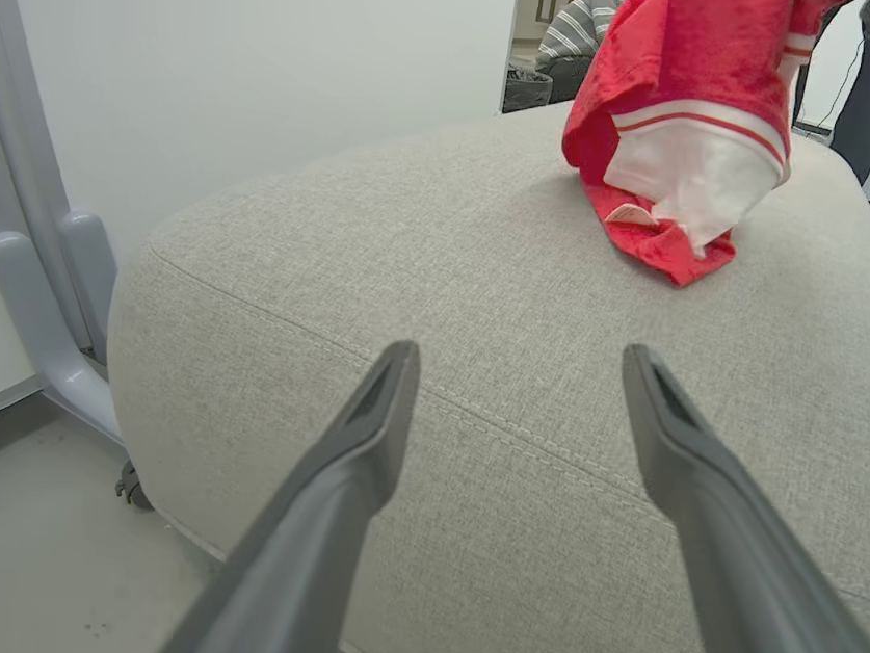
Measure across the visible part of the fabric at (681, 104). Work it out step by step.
True span ≈ 12.6 cm
Edge pixels: (590, 75), (788, 138)
Apparent span = √((788 − 590)² + (138 − 75)²) = 208 px
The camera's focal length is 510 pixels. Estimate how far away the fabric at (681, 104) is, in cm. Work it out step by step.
Depth = focal length × true span / apparent span = 510 × 12.6 / 208 = 30.9 cm
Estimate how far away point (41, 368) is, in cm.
50.9
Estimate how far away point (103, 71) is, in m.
0.47
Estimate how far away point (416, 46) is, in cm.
86.9
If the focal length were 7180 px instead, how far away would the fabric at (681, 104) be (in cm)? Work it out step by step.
Depth = focal length × true span / apparent span = 7180 × 12.6 / 208 = 434.9 cm
